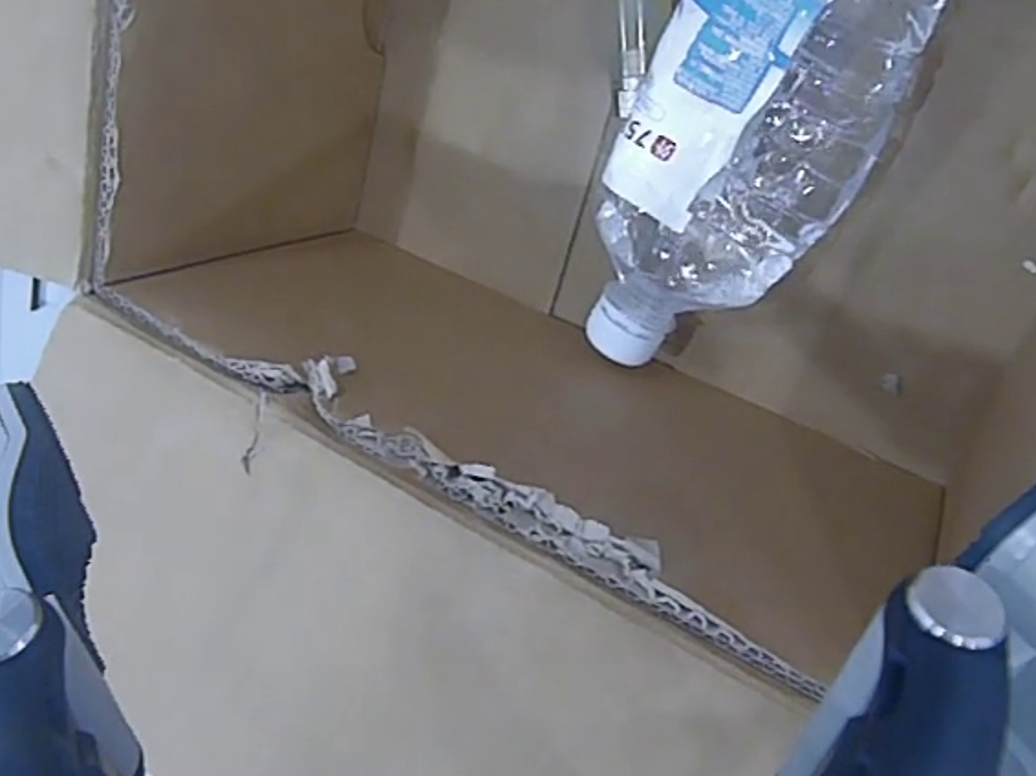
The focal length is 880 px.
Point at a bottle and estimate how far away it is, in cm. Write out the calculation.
Location: (784, 64)
Opposite edges: (643, 79), (859, 191)
Apparent span = sqrt((859 - 643)^2 + (191 - 79)^2) = 243 px
Real span: about 8.5 cm
Depth = focal length * real span / apparent span = 880 * 8.5 / 243 = 30.8 cm
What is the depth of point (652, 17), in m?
0.352
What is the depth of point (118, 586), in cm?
28.6
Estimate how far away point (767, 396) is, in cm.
36.0
